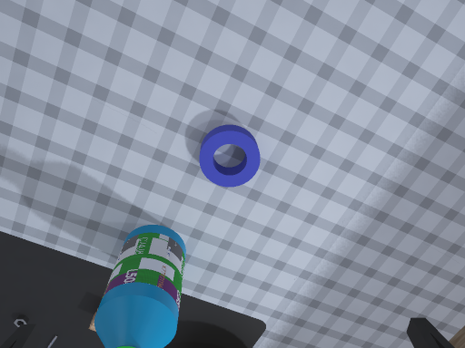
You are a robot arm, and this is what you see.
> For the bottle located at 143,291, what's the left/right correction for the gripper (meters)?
0.068 m to the left
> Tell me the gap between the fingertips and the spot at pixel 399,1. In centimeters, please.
30.6 cm
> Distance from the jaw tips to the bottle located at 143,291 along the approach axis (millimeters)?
149 mm
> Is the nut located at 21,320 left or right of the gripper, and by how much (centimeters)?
24.3 cm to the left
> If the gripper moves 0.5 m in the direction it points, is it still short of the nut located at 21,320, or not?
No
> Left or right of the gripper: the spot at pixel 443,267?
Right
